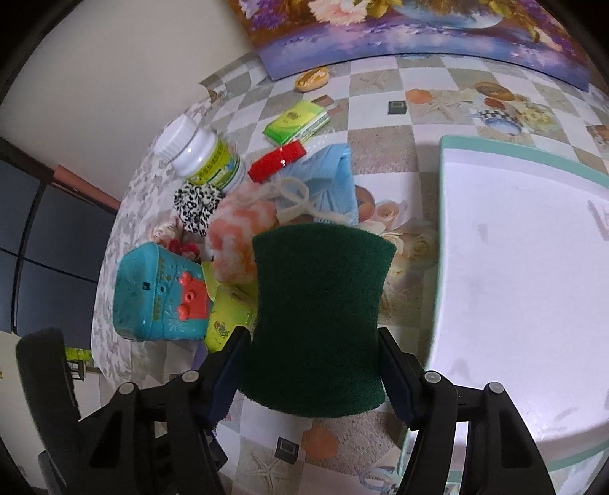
The green sponge — how wide is it in reality, in metres?
Answer:
About 0.06 m.
